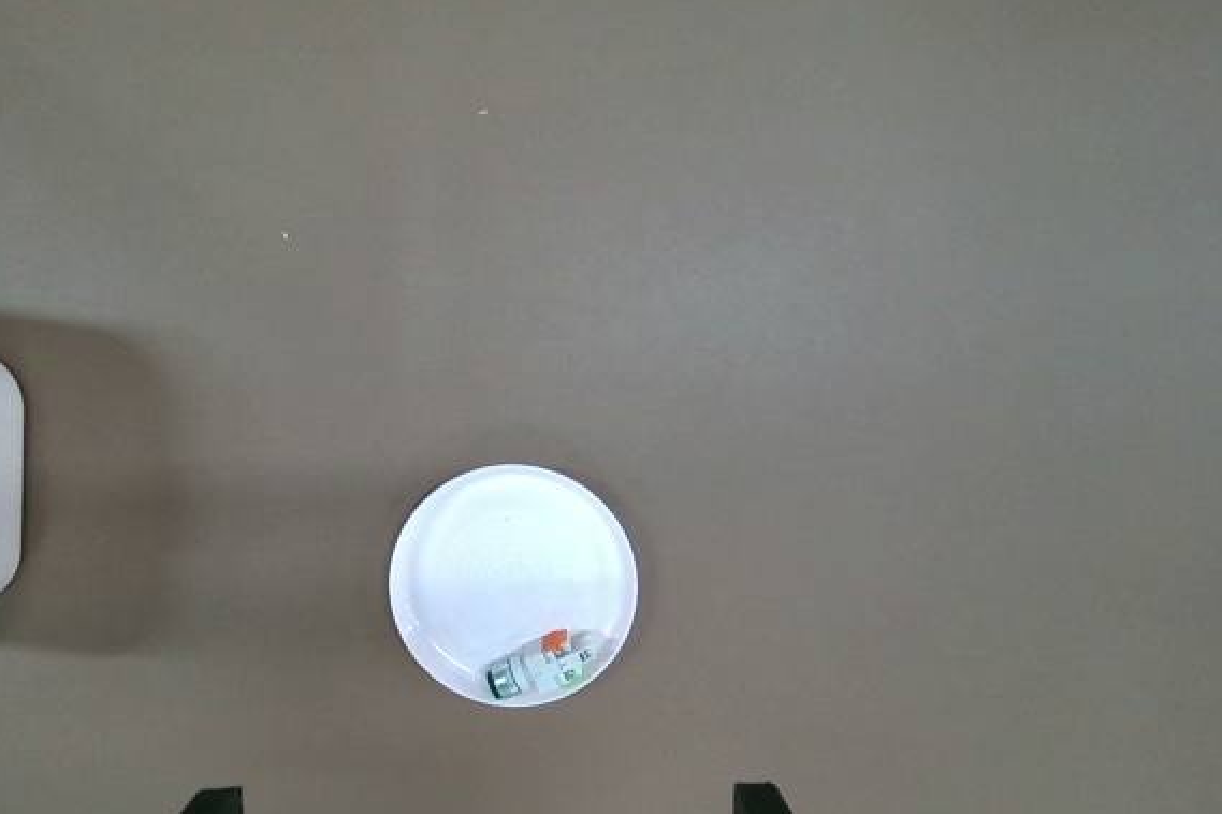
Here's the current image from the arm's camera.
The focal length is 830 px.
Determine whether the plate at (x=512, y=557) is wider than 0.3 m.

No

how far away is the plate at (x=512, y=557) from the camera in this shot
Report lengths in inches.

The camera is 24.7 in from the plate at (x=512, y=557).

